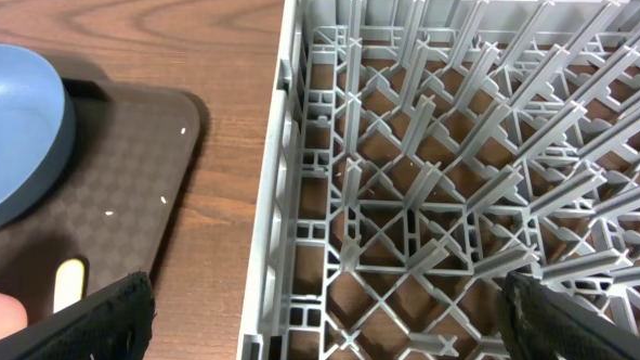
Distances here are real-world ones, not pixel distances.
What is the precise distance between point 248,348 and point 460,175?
9.08 inches

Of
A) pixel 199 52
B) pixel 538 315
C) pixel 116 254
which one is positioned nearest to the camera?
pixel 538 315

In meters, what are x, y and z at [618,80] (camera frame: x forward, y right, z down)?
(0.350, 0.303, -0.100)

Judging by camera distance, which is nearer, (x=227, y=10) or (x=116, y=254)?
(x=116, y=254)

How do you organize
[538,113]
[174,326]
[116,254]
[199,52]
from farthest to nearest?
1. [199,52]
2. [538,113]
3. [116,254]
4. [174,326]

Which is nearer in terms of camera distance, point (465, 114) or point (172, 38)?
point (465, 114)

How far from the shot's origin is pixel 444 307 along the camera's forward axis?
273 millimetres

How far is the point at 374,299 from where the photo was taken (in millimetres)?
280

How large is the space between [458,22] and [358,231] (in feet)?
0.81

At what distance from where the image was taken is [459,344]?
26.5cm

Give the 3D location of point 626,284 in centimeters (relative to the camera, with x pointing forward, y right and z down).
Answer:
(26.2, 23.0, 7.8)

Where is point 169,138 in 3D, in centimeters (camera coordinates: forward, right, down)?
(34.7, -14.9, -4.1)

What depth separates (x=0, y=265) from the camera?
30.2 centimetres

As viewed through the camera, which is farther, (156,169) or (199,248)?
(156,169)

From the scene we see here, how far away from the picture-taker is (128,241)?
12.12 inches

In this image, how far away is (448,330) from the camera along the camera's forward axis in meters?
0.27

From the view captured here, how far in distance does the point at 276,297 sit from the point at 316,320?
54mm

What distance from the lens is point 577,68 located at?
361 mm

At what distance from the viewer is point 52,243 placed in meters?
0.31

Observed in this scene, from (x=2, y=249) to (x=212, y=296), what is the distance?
0.638ft

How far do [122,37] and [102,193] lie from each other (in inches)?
7.79

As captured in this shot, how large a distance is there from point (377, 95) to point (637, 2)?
27.1cm

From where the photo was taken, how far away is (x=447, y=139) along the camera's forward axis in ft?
1.06
